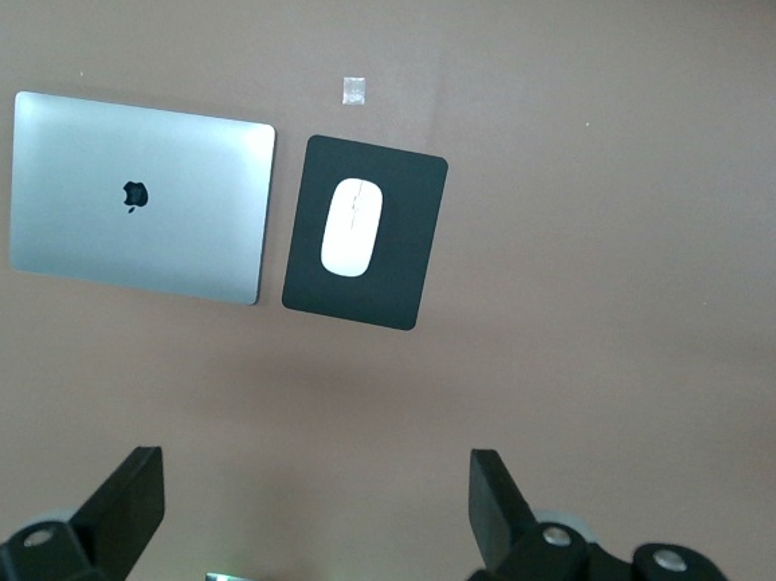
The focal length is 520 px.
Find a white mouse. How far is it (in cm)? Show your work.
Location: (356, 201)
Endpoints: (342, 276), (361, 180)
Apparent span = sqrt((361 - 342)^2 + (276 - 180)^2) = 98 px
Physical span: about 11.4 cm
Depth = focal length * physical span / apparent span = 520 * 11.4 / 98 = 60.5 cm
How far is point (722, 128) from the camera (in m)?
0.577
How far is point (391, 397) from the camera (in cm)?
64.0
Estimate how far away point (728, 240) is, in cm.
59.7
